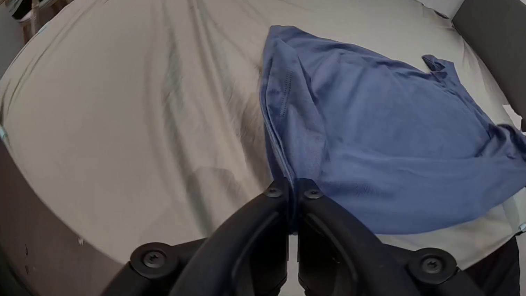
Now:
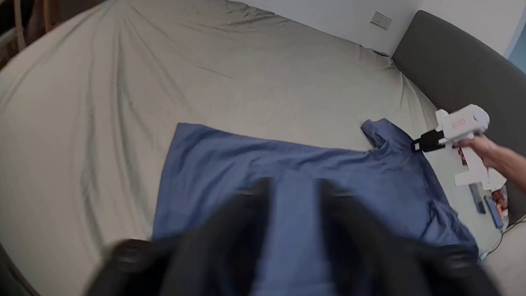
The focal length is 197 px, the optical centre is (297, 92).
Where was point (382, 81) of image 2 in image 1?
[445, 39]
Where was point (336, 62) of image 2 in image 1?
[403, 13]
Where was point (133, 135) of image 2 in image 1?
[219, 50]
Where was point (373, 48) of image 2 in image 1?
[434, 9]
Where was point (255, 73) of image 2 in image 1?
[332, 9]
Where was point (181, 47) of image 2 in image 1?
out of view
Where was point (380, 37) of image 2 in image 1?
out of view
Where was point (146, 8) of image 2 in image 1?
out of view
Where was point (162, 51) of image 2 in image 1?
out of view
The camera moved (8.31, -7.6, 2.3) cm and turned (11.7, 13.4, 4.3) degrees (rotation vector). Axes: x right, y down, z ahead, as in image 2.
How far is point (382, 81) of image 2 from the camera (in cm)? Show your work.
In image 1: (445, 39)
Lens distortion: too large to triangulate
Depth by eye ≈ 100.0 cm
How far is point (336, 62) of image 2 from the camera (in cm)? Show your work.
In image 1: (403, 13)
Lens distortion: too large to triangulate
Depth by eye ≈ 94.6 cm
